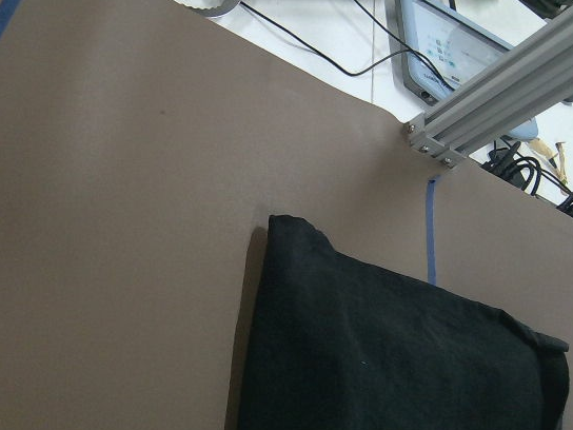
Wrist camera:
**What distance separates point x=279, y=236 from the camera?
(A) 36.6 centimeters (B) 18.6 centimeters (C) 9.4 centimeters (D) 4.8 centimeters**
A

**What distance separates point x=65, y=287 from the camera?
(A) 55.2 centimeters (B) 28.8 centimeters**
B

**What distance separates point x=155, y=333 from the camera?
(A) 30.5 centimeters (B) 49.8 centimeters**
A

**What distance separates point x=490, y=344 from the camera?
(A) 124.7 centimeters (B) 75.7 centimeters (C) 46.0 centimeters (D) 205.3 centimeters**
C

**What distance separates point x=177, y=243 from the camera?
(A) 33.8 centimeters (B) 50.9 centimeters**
A

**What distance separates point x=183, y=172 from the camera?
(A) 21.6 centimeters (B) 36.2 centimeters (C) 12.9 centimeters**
B

